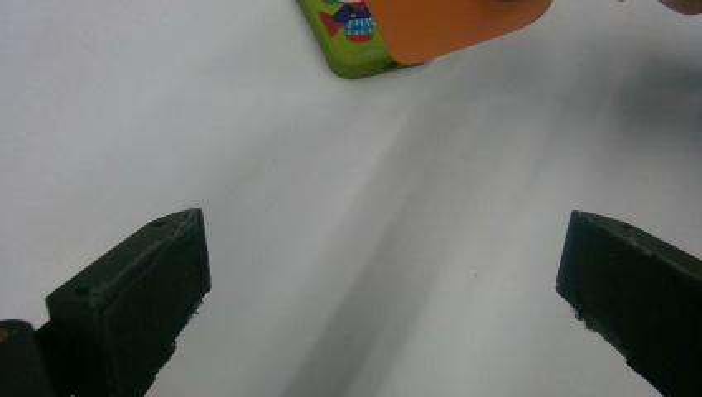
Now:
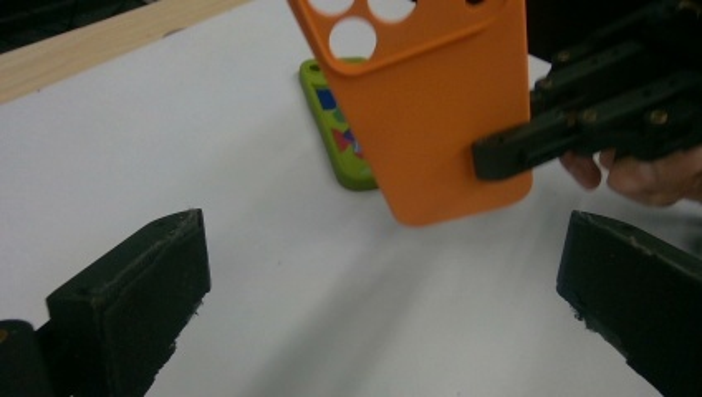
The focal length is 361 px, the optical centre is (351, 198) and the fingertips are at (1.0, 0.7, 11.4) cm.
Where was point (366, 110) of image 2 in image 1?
out of view
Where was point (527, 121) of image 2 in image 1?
out of view
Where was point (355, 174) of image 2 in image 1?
[350, 59]
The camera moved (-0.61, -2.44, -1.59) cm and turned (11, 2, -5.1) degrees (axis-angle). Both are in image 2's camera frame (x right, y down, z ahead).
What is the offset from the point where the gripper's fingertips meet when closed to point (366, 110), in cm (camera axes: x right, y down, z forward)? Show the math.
Match in image 1: out of view, so can't triangulate
Depth by eye ≈ 14.0 cm
Right of the camera = (x - centre x) · depth / focal length = (366 - 351) · 14.0 / 361 = 0.6 cm
Down from the camera = (y - centre y) · depth / focal length = (110 - 198) · 14.0 / 361 = -3.4 cm
From the fingertips = (right, down, depth) - fingertips = (0.6, -3.4, 14.0) - (1.0, 0.7, 11.4) = (-0.4, -4.1, 2.6) cm
Between the fingers? no
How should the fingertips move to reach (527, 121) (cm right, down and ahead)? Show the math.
Match in image 1: out of view, so can't triangulate
Depth by eye ≈ 15.4 cm
Right of the camera = (x - centre x) · depth / focal length = (527 - 351) · 15.4 / 361 = 7.5 cm
Down from the camera = (y - centre y) · depth / focal length = (121 - 198) · 15.4 / 361 = -3.3 cm
From the fingertips = (right, down, depth) - fingertips = (7.5, -3.3, 15.4) - (1.0, 0.7, 11.4) = (6.5, -4.0, 4.0) cm
Between the fingers? no
